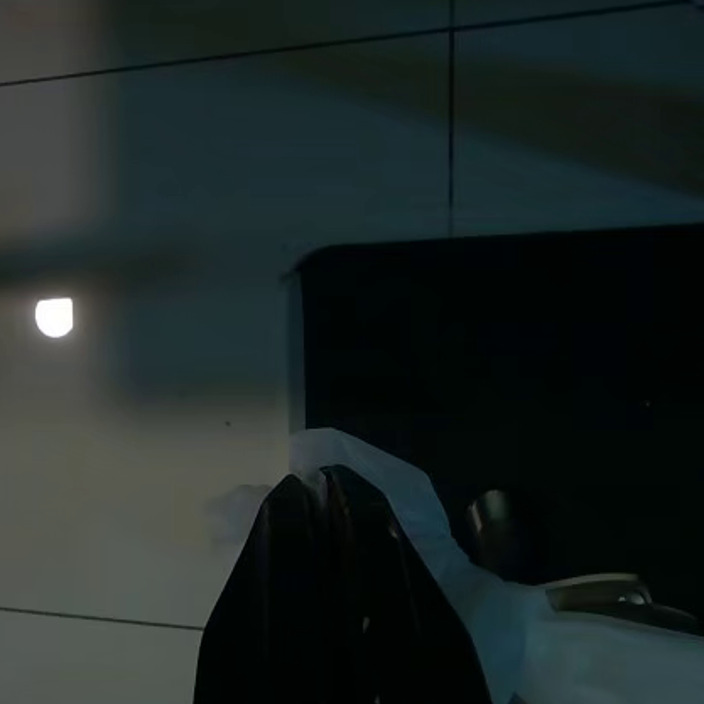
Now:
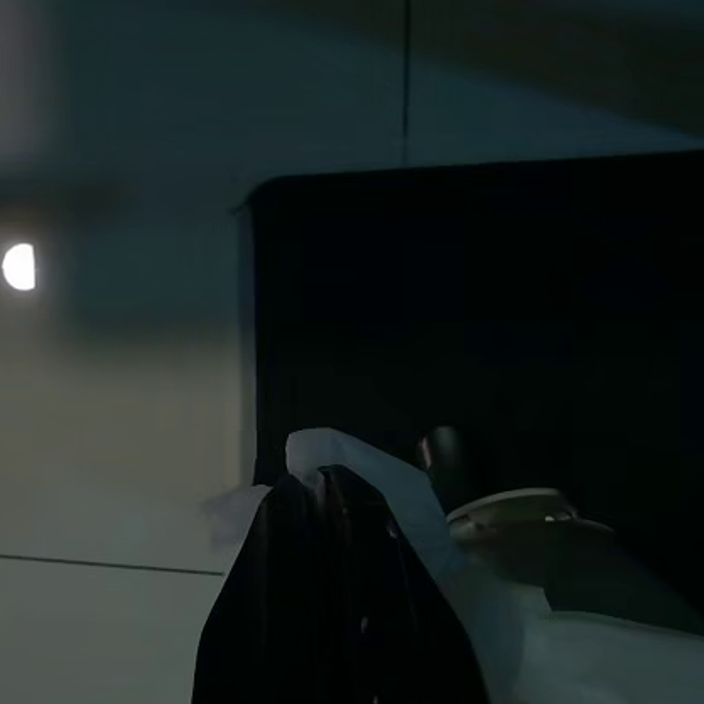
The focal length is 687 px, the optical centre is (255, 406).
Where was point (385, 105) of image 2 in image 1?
[431, 178]
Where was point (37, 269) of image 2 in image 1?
[90, 332]
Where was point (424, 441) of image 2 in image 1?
[474, 504]
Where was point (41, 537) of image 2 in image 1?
[89, 596]
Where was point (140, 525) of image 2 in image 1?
[188, 586]
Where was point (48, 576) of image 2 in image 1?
[95, 635]
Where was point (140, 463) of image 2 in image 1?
[189, 523]
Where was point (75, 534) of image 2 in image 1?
[123, 593]
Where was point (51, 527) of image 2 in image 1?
[99, 586]
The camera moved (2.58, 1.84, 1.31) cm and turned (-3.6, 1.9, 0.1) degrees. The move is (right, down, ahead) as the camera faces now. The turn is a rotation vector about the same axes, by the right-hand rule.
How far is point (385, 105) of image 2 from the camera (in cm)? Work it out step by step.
Same point in image 1: (431, 178)
Lens distortion: small
Without the rotation = (431, 178) rotated by (3.6, -1.9, -0.1) degrees = (410, 131)
Shift in y = 131 - 105 = 26 px
Pixels from centre = 131 - 406 = -275 px
Depth = (focal length * move down - pixels from centre * move ahead) / shift = (687 * 1.84 - (-275) * 1.31) / 26 = (1264.08 - (-360.25)) / 26 = 1624.33 / 26 = 62.5 cm
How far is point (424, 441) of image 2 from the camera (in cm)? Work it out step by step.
Same point in image 1: (474, 504)
Lens distortion: small
Without the rotation = (474, 504) rotated by (3.6, -1.9, -0.1) degrees = (448, 459)
Shift in x = 448 - 424 = 24 px
Pixels from centre = 448 - 255 = 193 px
Depth = (focal length * move right - pixels from centre * move ahead) / shift = (687 * 2.58 - 193 * 1.31) / 24 = (1772.46 - 252.83) / 24 = 1519.63 / 24 = 63.3 cm
